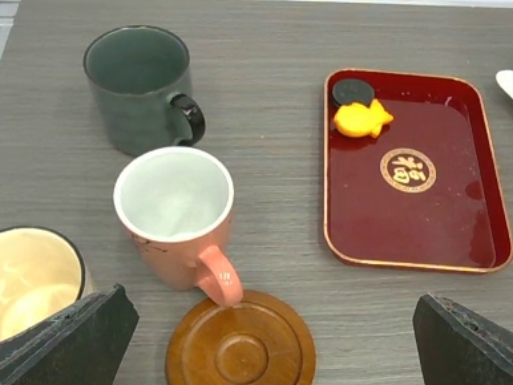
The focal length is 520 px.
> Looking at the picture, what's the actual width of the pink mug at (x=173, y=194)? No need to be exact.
7 cm.
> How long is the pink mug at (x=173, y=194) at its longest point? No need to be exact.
11 cm.
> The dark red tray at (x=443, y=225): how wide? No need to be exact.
17 cm.
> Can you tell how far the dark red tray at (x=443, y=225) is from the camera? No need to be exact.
48 cm.
